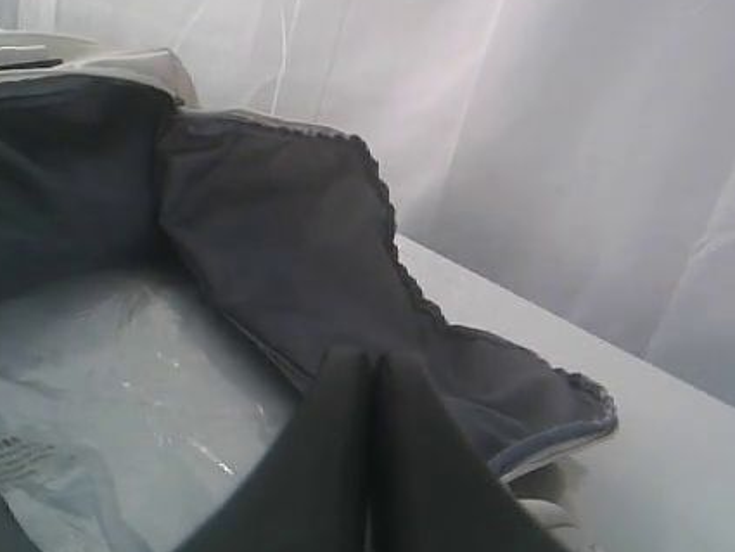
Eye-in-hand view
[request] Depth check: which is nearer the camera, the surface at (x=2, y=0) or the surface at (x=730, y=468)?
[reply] surface at (x=730, y=468)
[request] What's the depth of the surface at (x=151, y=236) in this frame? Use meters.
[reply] 0.529
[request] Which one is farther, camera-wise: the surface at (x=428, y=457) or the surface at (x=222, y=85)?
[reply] surface at (x=222, y=85)
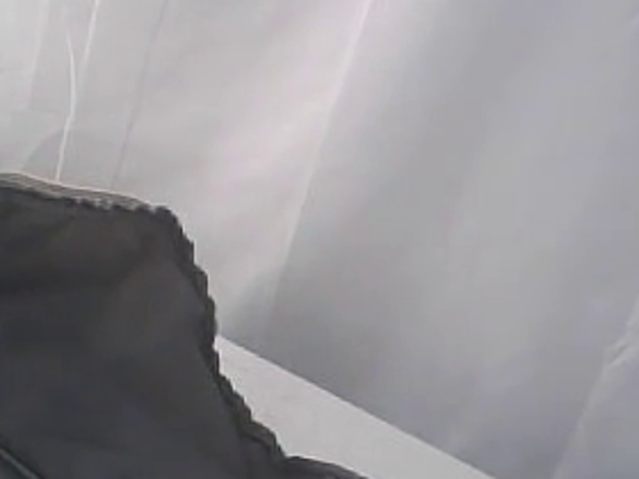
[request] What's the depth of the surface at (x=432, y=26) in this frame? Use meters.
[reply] 0.778
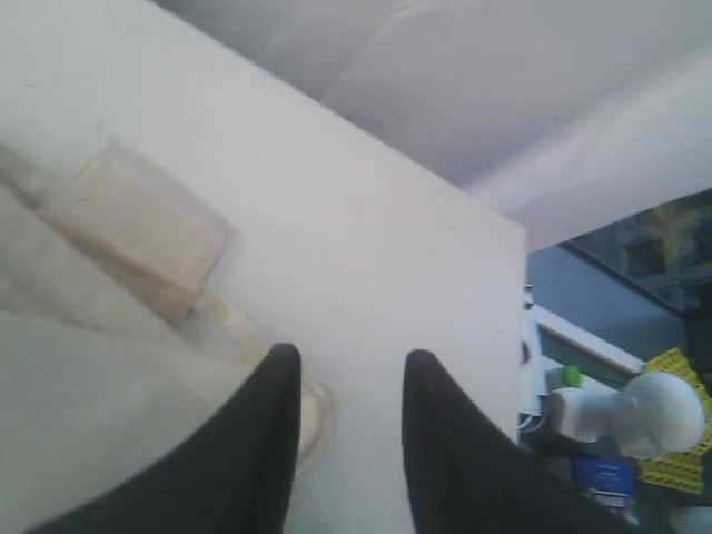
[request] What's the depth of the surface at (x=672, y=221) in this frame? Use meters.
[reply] 2.052
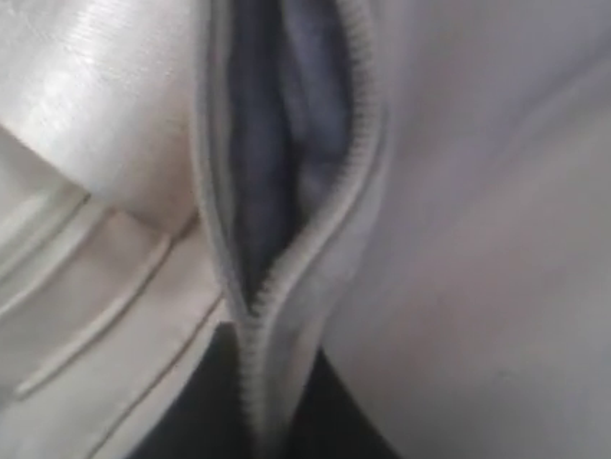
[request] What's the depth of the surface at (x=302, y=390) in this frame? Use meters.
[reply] 0.097
